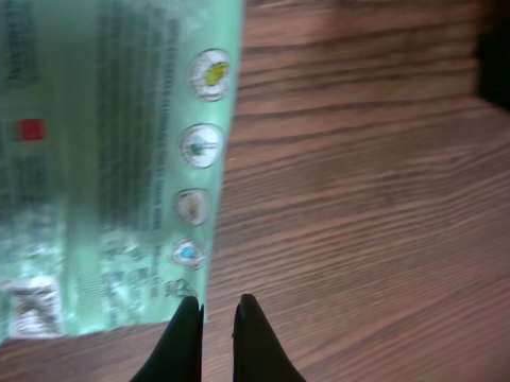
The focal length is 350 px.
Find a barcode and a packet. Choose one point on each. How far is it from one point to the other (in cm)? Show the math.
Barcode: pixel (34, 293), depth ~ 10.7 cm
Packet: pixel (79, 88), depth ~ 8.9 cm
Gap in the image plane ~ 6.2 cm
Depth gap = 10.7 - 8.9 = 1.8 cm
Straight-line distance = sqrt(gap in the image plane**2 + depth gap**2) = sqrt(6.2**2 + 1.8**2) = 6.5 cm
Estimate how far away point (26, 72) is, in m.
0.085
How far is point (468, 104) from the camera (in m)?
0.148
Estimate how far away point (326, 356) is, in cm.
19.0
